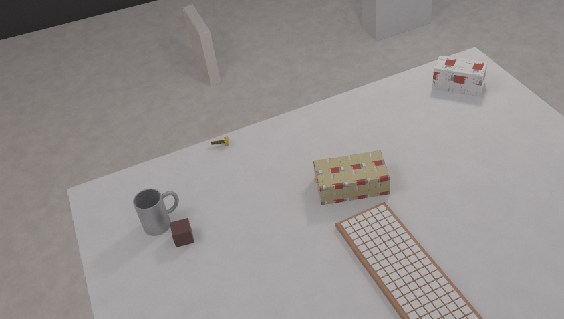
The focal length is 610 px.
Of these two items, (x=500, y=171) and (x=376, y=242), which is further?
(x=500, y=171)

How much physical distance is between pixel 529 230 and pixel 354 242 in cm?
37.6

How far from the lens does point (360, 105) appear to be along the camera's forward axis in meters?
1.686

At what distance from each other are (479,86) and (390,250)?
23.62 inches

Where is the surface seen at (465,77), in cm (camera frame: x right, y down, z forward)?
(49.2, -22.1, 163.6)

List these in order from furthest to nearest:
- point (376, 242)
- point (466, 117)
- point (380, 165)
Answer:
1. point (466, 117)
2. point (380, 165)
3. point (376, 242)

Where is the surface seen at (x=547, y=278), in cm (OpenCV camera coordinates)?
(53.2, 24.0, 122.3)

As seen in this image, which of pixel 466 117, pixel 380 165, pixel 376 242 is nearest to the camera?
pixel 376 242

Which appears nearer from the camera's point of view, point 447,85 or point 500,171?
point 500,171

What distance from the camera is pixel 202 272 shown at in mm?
1327

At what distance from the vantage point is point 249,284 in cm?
129.1

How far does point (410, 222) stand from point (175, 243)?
0.531 metres

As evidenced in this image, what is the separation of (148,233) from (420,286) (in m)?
0.625

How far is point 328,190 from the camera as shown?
1400 mm

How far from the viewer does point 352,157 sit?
4.775 ft

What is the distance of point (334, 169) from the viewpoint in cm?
143.1

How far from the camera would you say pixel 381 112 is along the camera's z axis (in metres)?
1.653

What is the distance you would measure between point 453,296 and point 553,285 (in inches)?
8.00

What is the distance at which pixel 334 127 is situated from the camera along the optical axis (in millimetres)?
1628

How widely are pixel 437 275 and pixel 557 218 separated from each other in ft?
1.037

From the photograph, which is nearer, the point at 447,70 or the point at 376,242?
the point at 376,242

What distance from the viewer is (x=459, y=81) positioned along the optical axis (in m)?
1.652

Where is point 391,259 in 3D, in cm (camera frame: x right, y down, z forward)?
(22.9, 21.0, 127.8)
